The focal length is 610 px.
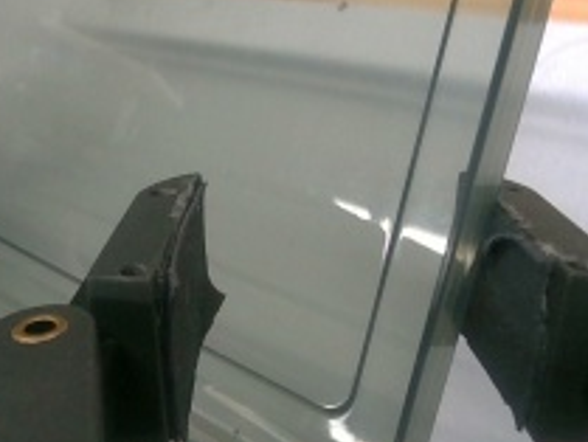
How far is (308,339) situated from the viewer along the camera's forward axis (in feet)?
0.475

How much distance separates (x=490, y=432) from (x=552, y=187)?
57 millimetres

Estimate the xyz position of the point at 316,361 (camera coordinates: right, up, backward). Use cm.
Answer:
(0.5, -3.3, -14.1)

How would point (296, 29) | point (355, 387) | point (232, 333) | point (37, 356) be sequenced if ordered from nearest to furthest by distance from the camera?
1. point (37, 356)
2. point (355, 387)
3. point (232, 333)
4. point (296, 29)

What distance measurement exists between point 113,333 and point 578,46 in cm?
13.7

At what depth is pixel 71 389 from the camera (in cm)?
6.2

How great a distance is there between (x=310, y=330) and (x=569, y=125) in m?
0.078

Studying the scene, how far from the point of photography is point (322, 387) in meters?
0.138

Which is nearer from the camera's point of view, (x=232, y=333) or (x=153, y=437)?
(x=153, y=437)

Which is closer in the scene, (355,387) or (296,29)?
(355,387)

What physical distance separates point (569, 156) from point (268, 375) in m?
0.087

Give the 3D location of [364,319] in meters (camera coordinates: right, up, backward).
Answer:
(0.016, -0.023, -0.140)

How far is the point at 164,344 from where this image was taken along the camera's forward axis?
3.08 inches

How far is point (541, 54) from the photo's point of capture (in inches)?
6.25

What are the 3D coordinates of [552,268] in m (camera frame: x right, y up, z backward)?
(0.032, -0.006, -0.077)

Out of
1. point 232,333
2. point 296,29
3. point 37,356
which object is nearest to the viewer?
point 37,356

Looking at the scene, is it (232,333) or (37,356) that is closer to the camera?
(37,356)

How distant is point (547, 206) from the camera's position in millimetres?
95

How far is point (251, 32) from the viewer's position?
8.39 inches

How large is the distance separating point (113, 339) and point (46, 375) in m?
0.013

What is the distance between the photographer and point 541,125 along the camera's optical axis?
14.9 cm

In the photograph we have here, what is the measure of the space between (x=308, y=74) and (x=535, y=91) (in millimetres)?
68

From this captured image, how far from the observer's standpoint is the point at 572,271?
7.5cm
